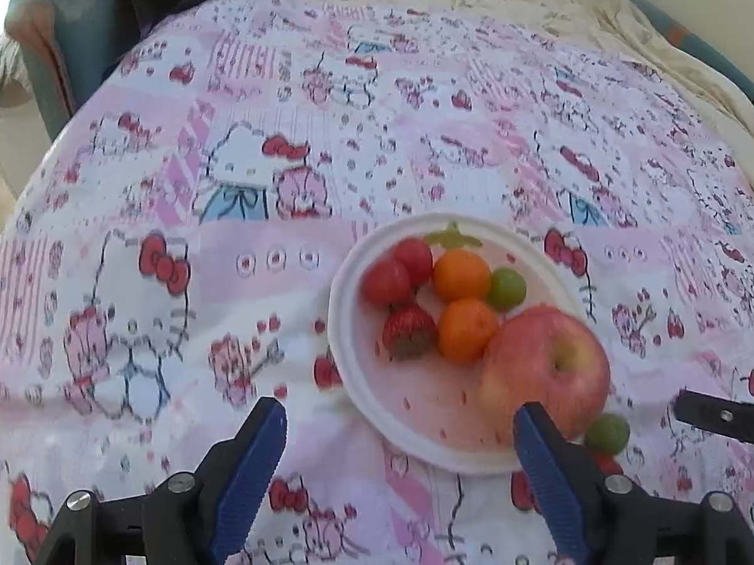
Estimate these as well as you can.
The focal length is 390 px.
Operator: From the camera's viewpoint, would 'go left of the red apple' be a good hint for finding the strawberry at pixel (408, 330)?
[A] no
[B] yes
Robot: B
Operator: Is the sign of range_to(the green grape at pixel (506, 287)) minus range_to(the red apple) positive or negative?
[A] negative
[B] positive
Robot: B
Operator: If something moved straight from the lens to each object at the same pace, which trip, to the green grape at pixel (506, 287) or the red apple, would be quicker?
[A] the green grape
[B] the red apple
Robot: B
